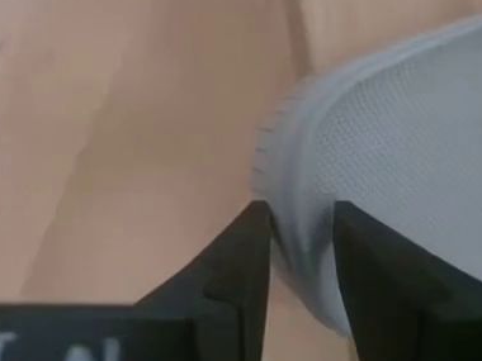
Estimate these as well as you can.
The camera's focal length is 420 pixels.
Q: how far to strafe and how far to raise or lower to aim at the light grey slide at (478, 132)
Answer in centimeters. Roughly is fine. Say it as you would aloud.
A: Seven centimetres to the right; one centimetre up
Q: What is the forward (approach-axis) distance from the jaw tips to the light grey slide at (478, 132)? Answer in centimeters. Roughly is fine. Say it as you would aloud.
A: Four centimetres
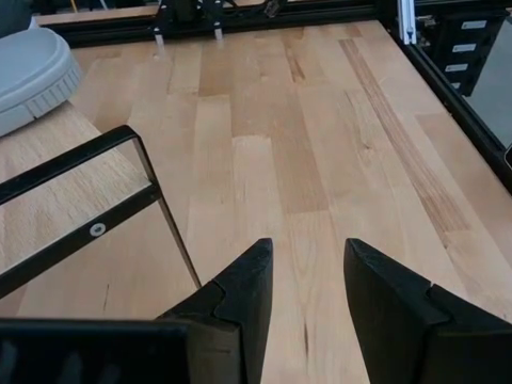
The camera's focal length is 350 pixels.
Q: how far to strafe and how far to raise or lower to aim at the light grey slide at (0, 83)
Answer in centimeters. Roughly is fine. Say it as you would aloud.
A: Seventeen centimetres to the left; five centimetres up
Q: What is the forward (approach-axis) distance from the jaw tips to the light grey slide at (0, 83)? Answer in centimeters. Roughly is fine. Say it as you would aloud.
A: Twelve centimetres
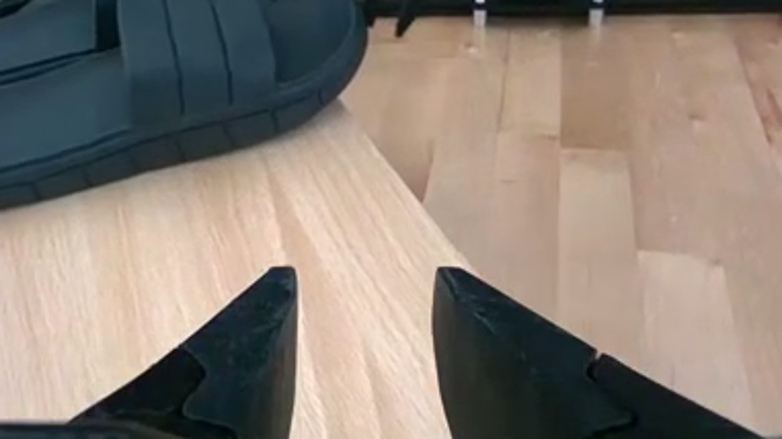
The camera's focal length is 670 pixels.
Q: how far to strafe and how far to raise or lower to aim at the wide strap at (193, 33)
Answer in centimeters. Roughly is fine. Say it as you would aloud.
A: Six centimetres to the left; two centimetres up
Q: What is the forward (approach-axis) distance from the jaw tips to the wide strap at (193, 33)? Answer in centimeters. Roughly is fine. Say it as you would aloud.
A: Twenty-two centimetres
